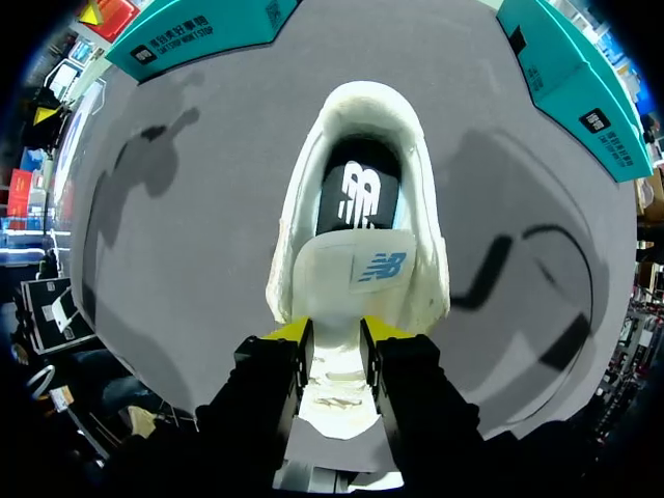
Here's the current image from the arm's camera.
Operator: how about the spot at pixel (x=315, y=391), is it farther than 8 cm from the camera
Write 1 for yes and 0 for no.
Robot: 1
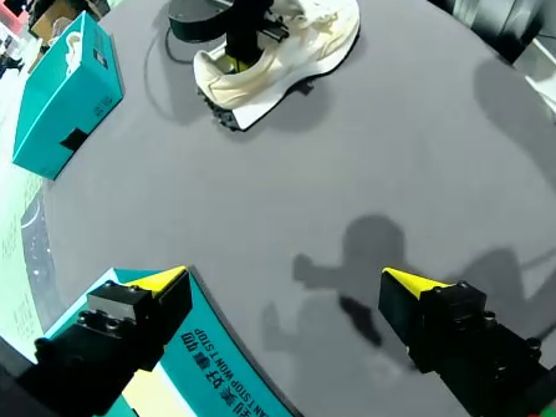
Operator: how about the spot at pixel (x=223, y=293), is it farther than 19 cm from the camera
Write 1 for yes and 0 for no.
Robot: 1
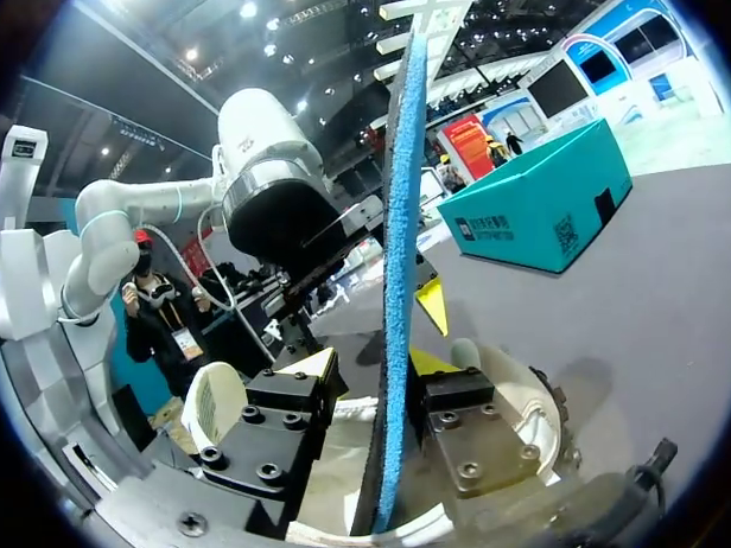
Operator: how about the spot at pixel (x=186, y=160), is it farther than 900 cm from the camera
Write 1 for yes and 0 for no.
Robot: 0
